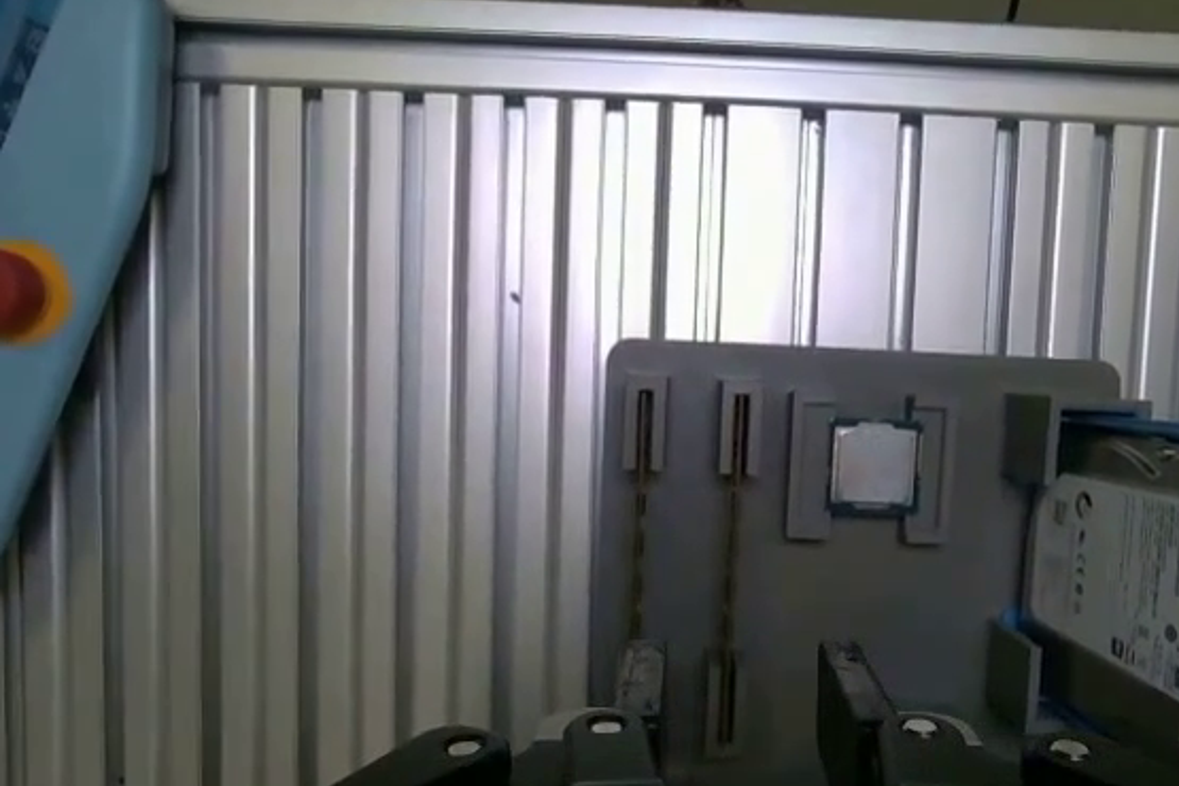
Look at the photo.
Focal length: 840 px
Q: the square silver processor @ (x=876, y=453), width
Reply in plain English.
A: To grasp the square silver processor @ (x=876, y=453), the gripper must open about 1.3 inches.
